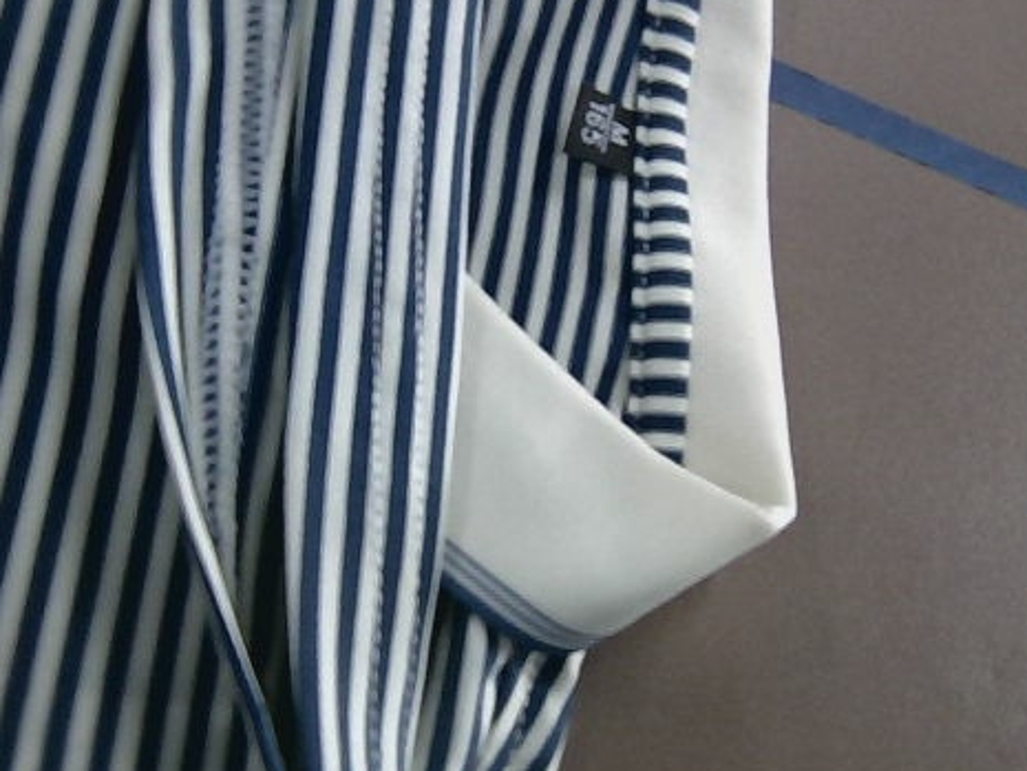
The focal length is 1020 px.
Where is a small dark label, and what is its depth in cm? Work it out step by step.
Position in the image: (601, 127)
Opposite edges: (596, 164), (613, 97)
Span in pixels = sqrt((613 - 596)^2 + (164 - 97)^2) = 69 px
Real span: about 1.3 cm
Depth = focal length * real span / span in pixels = 1020 * 1.3 / 69 = 19.2 cm
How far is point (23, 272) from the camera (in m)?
0.15
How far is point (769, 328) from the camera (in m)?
0.19
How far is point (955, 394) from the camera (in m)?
0.22
